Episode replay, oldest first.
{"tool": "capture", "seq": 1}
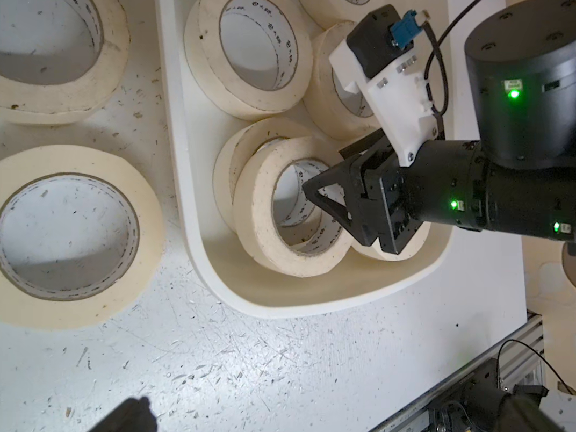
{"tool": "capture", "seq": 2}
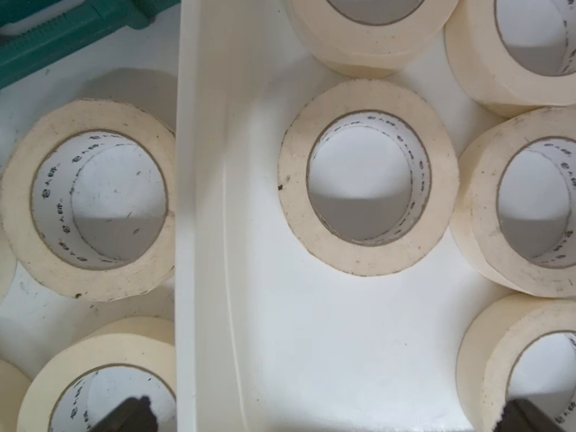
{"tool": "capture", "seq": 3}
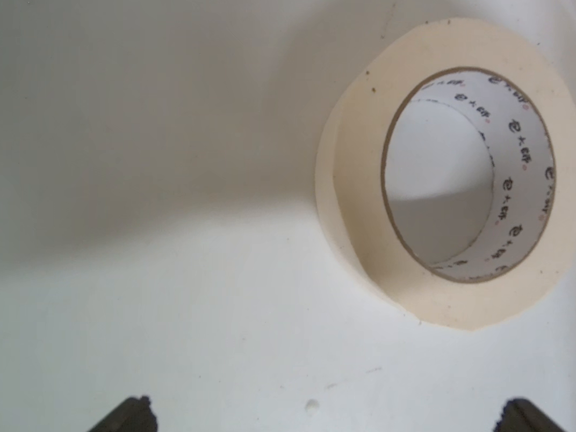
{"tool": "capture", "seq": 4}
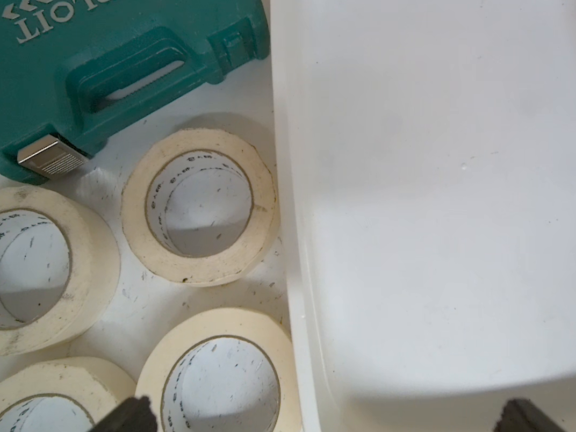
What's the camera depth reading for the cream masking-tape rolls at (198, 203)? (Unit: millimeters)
320 millimetres
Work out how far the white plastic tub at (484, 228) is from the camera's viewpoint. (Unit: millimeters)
299 millimetres
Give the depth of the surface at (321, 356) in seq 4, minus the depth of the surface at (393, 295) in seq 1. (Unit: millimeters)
-199 millimetres
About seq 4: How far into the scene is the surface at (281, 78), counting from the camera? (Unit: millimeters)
239 millimetres
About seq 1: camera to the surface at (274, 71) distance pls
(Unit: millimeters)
379 millimetres
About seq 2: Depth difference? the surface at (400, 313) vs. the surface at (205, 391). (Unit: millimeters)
70 millimetres
